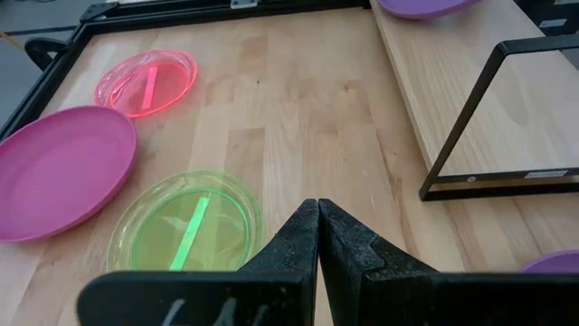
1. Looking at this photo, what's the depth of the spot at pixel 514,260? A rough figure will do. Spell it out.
ten inches
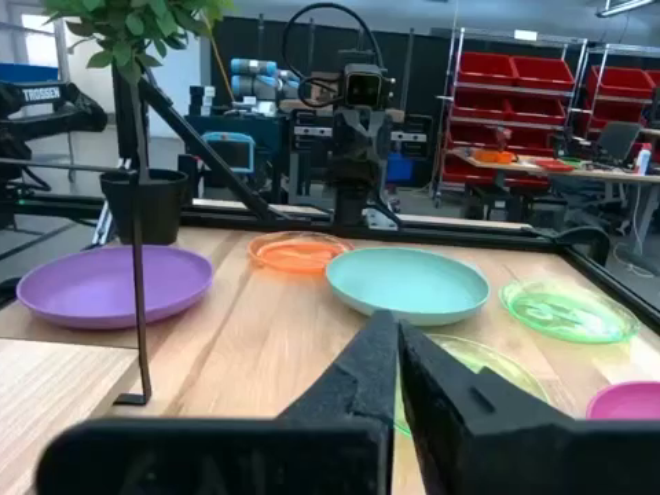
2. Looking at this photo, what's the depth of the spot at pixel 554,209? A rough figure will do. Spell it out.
one hundred fourteen inches
